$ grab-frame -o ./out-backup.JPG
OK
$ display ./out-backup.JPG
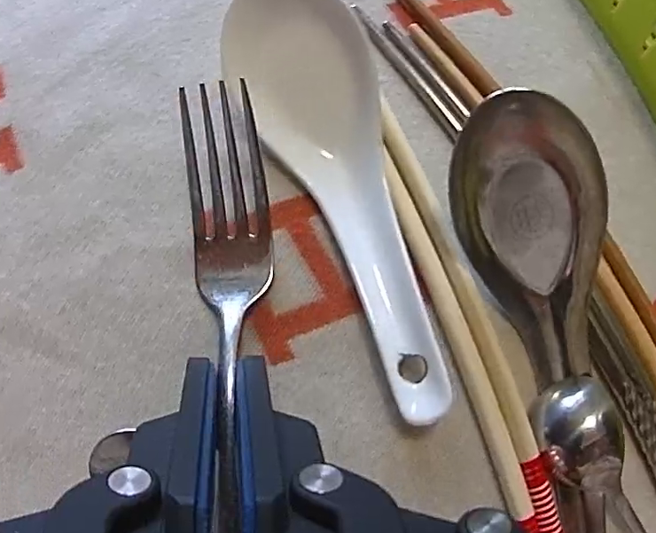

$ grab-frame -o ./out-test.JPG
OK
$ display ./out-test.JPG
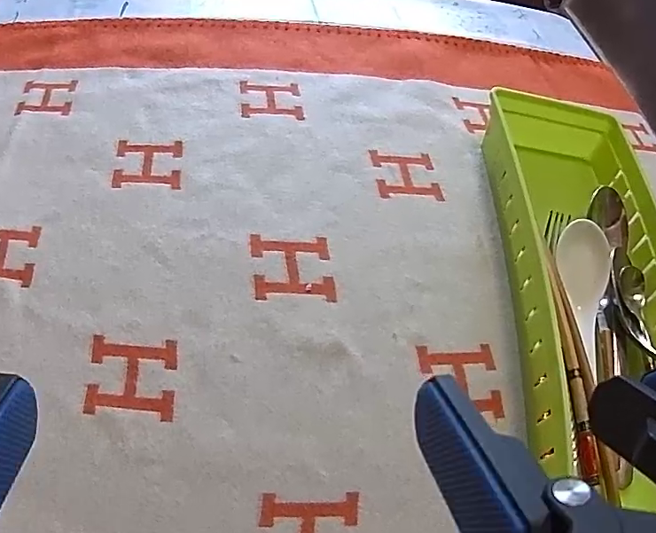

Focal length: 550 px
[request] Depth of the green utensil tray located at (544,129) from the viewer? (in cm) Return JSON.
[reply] {"answer_cm": 39.5}
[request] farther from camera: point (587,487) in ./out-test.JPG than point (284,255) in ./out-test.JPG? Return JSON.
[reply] {"answer": false}
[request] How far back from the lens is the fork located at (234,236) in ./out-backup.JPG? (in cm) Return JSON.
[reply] {"answer_cm": 13.9}
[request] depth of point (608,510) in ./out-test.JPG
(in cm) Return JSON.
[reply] {"answer_cm": 7.7}
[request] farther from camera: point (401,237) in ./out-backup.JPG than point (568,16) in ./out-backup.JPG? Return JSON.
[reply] {"answer": false}
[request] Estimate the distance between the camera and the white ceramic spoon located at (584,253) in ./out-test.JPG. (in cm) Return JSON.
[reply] {"answer_cm": 32.6}
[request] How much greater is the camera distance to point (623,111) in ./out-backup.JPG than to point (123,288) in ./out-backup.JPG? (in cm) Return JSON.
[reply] {"answer_cm": 3.7}
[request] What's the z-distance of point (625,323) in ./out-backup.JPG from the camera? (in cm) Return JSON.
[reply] {"answer_cm": 14.3}
